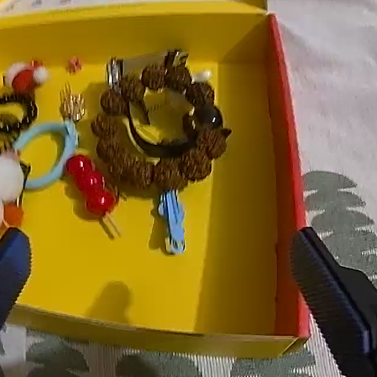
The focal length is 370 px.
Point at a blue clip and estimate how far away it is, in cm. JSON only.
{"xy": [171, 219], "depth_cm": 21.4}
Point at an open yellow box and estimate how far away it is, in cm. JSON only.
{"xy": [224, 306], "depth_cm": 18.7}
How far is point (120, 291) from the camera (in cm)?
20.1
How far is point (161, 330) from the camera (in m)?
0.14
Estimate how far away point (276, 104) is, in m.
0.25
